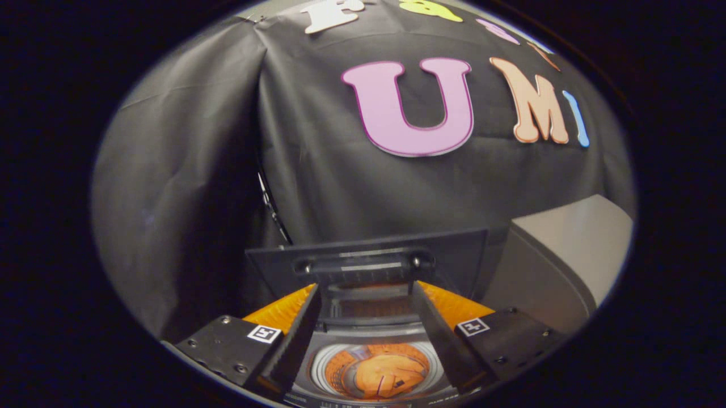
| deeper of the spot at pixel (423, 220) and the small top-loading washing machine at pixel (454, 309) | The spot at pixel (423, 220) |
| the spot at pixel (413, 86) depth (from camera) | 0.325 meters |
| depth gap the spot at pixel (264, 119) vs the dark lid at pixel (368, 258) | 0.104 meters |
| farther one between the spot at pixel (389, 236) and the spot at pixel (244, 229) | The spot at pixel (389, 236) |
